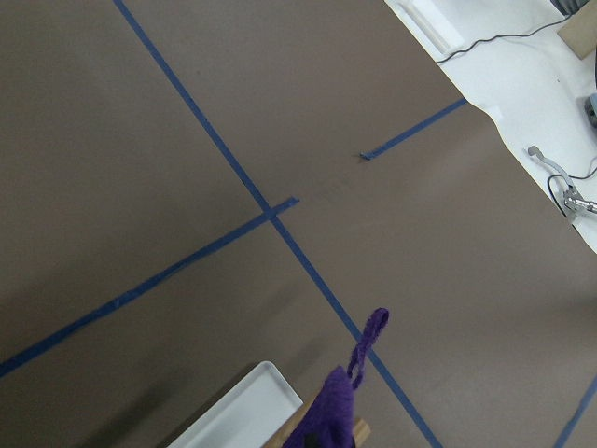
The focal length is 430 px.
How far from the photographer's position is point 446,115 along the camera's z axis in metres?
0.65

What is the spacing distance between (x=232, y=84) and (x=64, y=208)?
0.817 ft

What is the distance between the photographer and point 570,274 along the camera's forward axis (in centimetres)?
60.9

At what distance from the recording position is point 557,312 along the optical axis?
574 millimetres

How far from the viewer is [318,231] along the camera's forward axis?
0.50 meters

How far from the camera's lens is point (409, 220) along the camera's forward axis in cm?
55.2

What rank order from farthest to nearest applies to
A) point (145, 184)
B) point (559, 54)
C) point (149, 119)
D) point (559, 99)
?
point (559, 54) > point (559, 99) > point (149, 119) > point (145, 184)

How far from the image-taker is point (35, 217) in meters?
0.41

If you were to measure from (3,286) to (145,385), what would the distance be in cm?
15.1

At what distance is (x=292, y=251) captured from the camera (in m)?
0.48

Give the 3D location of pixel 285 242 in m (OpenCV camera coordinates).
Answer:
(-0.015, 0.017, 0.482)

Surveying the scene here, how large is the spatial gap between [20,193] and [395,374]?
1.364ft

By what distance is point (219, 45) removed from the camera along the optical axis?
22.08 inches

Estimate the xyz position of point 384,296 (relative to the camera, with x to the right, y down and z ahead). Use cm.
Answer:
(9.8, 8.0, 49.7)

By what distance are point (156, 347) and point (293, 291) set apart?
14.7 centimetres

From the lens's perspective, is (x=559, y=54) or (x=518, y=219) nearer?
(x=518, y=219)

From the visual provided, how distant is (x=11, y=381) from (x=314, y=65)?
19.73 inches

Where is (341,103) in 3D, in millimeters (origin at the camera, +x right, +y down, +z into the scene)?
(59, -169, 593)

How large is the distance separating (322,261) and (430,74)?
383 millimetres

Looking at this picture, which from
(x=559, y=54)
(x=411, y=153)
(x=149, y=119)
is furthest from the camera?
(x=559, y=54)

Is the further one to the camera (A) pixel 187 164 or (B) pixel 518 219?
(B) pixel 518 219

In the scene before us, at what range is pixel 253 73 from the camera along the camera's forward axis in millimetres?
562

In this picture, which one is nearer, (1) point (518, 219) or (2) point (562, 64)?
(1) point (518, 219)
